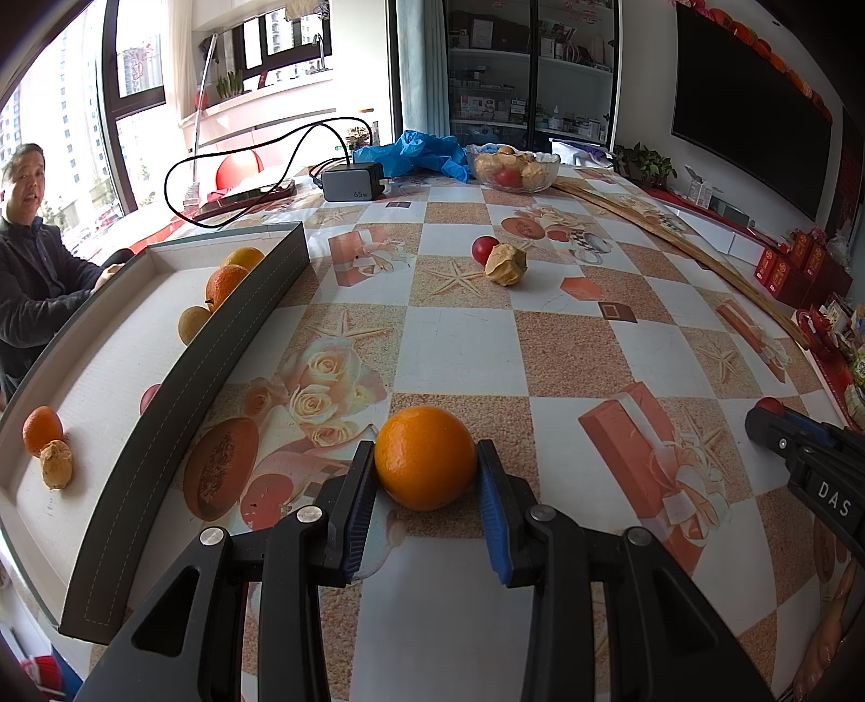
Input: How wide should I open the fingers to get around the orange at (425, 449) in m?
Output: 0.032 metres
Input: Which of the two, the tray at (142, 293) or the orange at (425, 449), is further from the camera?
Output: the tray
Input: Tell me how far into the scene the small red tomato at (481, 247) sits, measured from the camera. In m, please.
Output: 0.214 metres
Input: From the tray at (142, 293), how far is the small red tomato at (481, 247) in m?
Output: 0.317 metres
